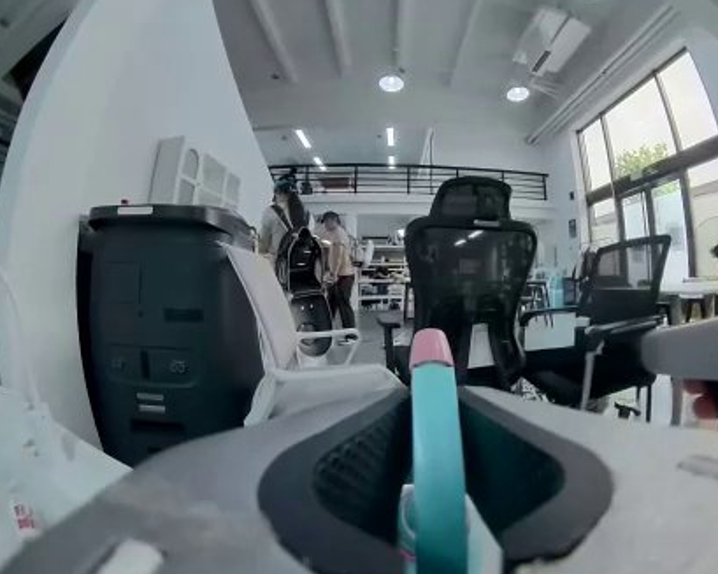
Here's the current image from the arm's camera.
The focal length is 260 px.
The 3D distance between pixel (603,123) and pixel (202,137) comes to 651cm.
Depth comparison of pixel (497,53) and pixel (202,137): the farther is pixel (497,53).
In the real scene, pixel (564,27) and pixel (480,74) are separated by 211cm, point to point.
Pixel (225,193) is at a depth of 257cm.
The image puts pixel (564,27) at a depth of 212cm.
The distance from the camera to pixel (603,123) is 314cm.
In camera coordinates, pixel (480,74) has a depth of 409cm.
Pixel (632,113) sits 244cm from the camera.
